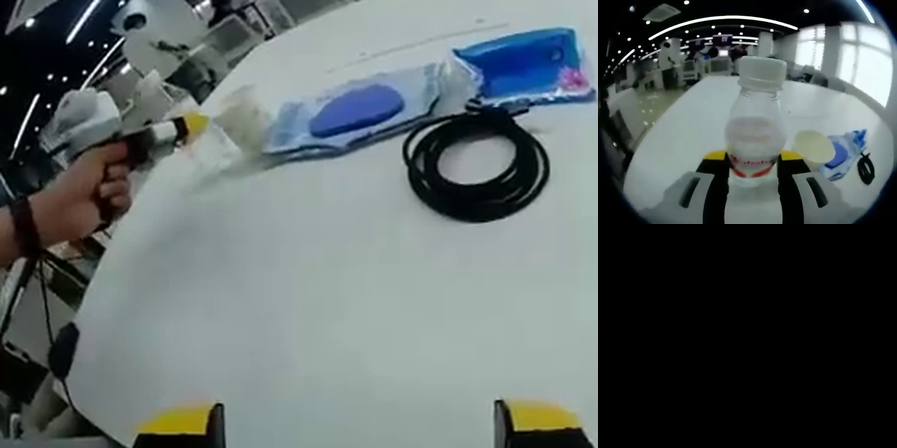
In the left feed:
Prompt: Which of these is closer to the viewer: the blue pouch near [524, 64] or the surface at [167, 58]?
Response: The blue pouch near [524, 64].

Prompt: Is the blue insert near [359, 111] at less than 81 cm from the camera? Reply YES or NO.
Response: YES.

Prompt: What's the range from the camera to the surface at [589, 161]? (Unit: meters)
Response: 0.174 m.

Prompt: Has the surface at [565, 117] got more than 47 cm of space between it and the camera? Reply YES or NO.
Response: NO.

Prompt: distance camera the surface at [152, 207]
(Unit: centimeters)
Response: 56.4 cm.

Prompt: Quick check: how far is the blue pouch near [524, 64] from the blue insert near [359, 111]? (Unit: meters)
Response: 0.180 m.

